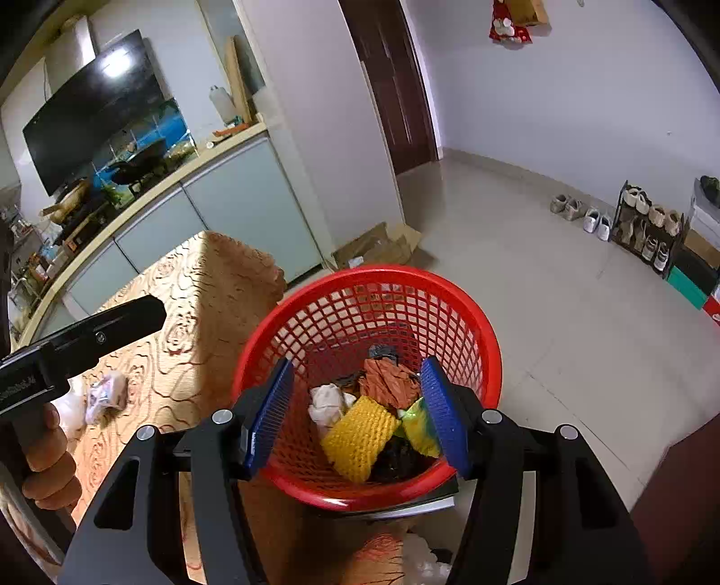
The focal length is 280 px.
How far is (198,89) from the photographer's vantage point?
38.54 inches

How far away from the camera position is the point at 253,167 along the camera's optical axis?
0.94 m

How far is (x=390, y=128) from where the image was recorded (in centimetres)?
174.9

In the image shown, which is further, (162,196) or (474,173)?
(474,173)

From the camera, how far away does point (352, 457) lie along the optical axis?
0.722ft

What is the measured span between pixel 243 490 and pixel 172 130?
1.63 meters

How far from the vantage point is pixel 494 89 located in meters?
1.24

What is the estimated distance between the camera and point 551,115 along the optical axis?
1.04m

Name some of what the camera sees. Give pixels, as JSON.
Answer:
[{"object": "small packet", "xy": [106, 396]}]

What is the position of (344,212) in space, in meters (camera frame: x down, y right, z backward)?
(-0.298, -0.048, -0.966)

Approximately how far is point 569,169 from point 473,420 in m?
1.82

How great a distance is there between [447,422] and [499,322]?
96.6 centimetres

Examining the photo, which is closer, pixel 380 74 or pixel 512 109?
pixel 512 109

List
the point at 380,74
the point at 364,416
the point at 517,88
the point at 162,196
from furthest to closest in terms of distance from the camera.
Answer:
the point at 380,74 > the point at 517,88 > the point at 162,196 > the point at 364,416

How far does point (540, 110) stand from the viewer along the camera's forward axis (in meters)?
1.07

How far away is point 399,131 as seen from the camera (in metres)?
1.79

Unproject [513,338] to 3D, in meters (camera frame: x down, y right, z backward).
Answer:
(0.151, 0.544, -0.851)

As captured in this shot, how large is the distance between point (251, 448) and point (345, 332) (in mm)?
231
